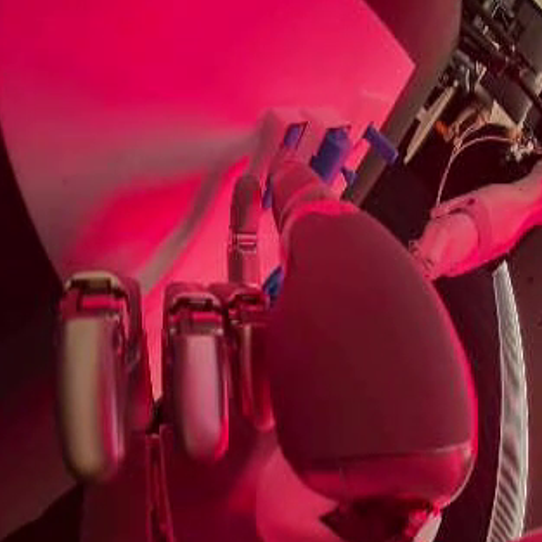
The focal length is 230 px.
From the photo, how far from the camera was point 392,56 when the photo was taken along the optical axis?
0.17 metres

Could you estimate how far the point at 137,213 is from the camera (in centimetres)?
9.1

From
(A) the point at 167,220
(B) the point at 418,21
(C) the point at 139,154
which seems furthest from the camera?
(B) the point at 418,21

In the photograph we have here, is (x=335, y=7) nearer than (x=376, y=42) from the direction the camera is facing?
Yes

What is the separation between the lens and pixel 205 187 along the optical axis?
0.382ft

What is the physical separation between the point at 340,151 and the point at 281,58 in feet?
0.21

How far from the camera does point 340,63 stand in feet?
0.42

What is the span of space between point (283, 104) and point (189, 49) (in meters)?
0.07

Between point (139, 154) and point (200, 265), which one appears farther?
point (200, 265)

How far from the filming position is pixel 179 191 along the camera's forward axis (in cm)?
10.3

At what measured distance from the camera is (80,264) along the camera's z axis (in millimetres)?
79

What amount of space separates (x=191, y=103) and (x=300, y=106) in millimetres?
78

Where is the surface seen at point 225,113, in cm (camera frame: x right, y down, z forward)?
(-2.1, -5.7, 9.5)

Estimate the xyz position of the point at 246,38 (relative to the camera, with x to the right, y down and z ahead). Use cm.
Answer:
(-1.0, -7.4, 7.5)

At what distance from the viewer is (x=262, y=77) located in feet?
0.31

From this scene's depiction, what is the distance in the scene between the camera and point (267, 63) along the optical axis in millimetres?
91

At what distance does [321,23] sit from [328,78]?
3.9 centimetres

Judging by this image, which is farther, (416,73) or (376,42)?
(416,73)

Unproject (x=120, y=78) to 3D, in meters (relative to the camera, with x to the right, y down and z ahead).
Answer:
(-0.046, -0.046, 0.053)

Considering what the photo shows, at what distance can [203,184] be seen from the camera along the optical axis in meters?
0.11

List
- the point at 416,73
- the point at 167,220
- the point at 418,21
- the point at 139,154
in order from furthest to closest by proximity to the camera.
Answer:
the point at 416,73 > the point at 418,21 > the point at 167,220 > the point at 139,154

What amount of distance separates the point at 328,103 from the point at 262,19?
91 millimetres

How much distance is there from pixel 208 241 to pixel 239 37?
0.332ft
